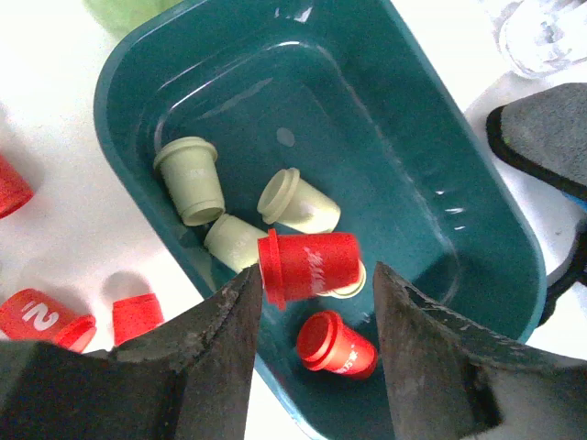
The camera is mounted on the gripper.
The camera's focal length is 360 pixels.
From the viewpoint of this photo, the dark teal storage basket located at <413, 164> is 0.24 m away.
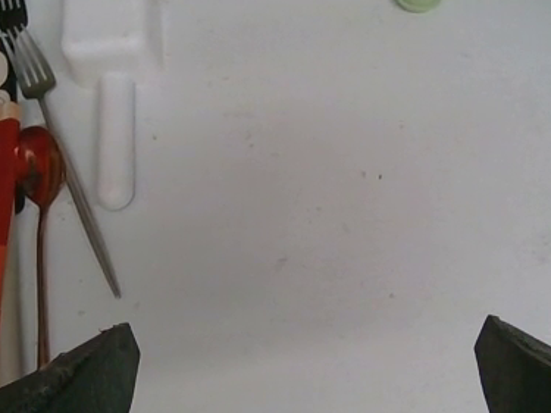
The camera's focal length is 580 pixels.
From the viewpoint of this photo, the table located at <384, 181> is 0.40 m away.
